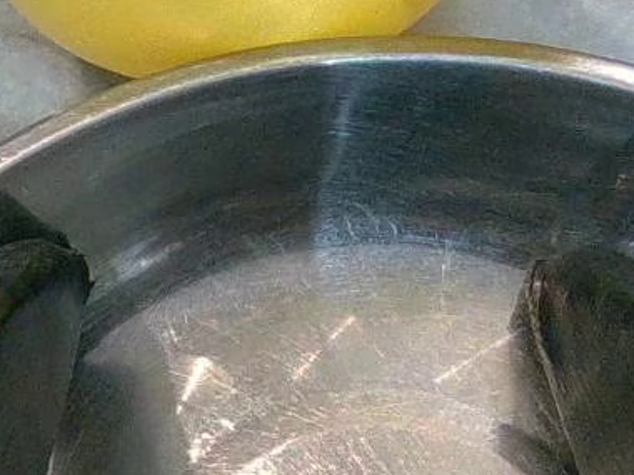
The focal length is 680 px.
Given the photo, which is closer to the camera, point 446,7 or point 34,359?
point 34,359

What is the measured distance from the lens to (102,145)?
8.8cm

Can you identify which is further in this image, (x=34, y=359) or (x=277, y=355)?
(x=277, y=355)

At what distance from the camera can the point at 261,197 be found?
0.104 m

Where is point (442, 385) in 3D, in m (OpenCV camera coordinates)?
(0.018, 0.022, 0.102)

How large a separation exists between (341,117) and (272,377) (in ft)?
0.132

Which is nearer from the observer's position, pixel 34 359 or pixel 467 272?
pixel 34 359

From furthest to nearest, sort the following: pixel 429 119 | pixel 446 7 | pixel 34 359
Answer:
pixel 446 7 > pixel 429 119 > pixel 34 359

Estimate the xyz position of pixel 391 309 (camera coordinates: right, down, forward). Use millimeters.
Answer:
(11, 11, 108)

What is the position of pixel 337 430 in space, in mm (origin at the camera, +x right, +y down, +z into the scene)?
(3, 28, 99)

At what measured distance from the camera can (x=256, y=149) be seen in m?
0.097

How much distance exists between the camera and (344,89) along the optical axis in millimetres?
93

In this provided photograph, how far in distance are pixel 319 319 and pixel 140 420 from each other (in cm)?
3.1

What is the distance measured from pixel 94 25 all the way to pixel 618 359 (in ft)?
0.269

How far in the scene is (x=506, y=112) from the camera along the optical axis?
3.74 inches

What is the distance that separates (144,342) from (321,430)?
0.031m

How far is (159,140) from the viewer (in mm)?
91

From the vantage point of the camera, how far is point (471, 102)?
9.4cm

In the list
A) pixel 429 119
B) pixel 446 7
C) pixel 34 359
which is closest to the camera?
pixel 34 359

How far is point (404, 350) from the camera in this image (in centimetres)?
10.5

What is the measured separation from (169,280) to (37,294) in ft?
0.102

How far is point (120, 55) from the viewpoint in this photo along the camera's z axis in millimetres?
100

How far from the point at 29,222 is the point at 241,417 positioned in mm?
42
